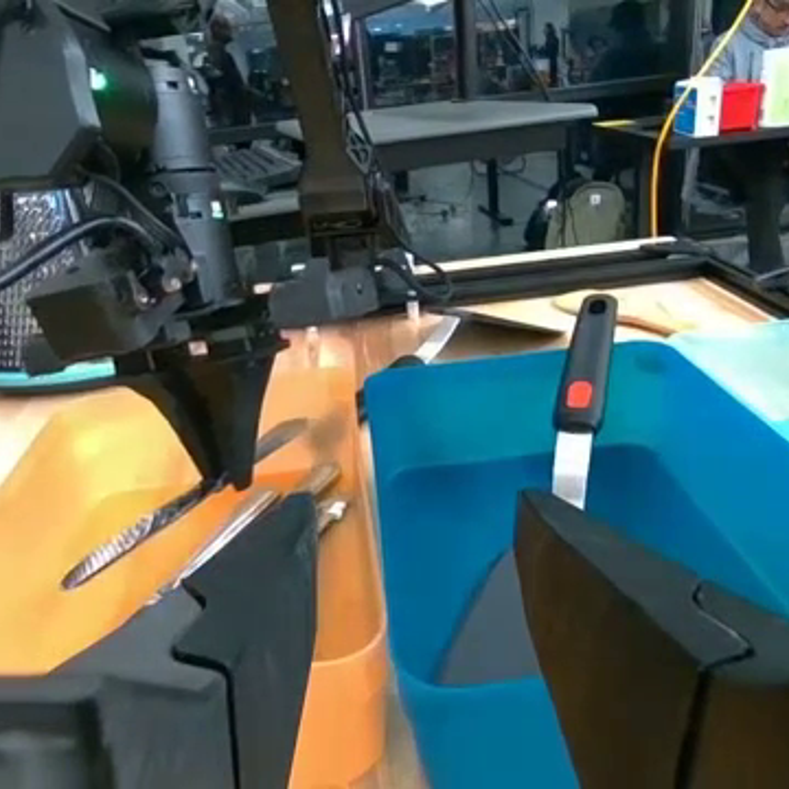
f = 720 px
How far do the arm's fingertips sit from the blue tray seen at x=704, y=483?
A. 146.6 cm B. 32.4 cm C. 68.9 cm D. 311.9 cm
B

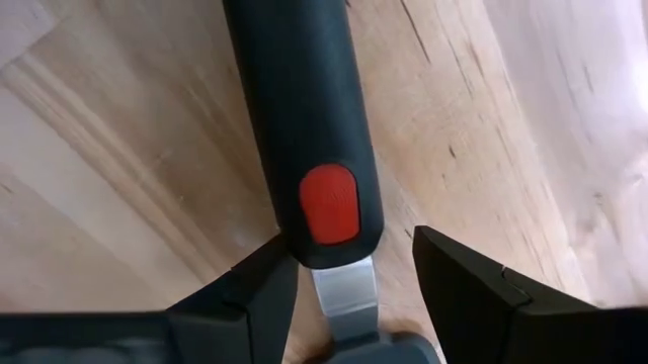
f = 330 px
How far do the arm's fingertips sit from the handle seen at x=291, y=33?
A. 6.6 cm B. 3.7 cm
A

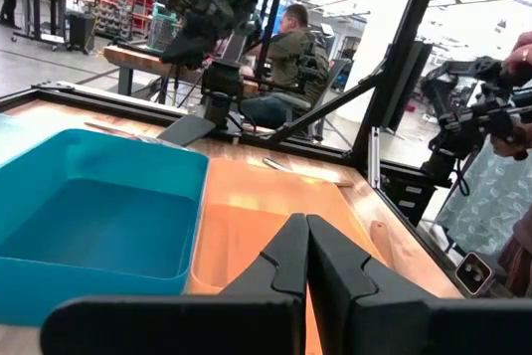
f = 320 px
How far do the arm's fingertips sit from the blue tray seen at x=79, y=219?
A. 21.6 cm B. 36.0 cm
B

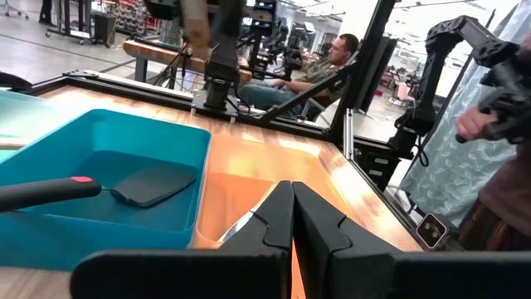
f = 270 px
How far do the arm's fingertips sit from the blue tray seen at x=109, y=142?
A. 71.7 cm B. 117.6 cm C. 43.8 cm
C

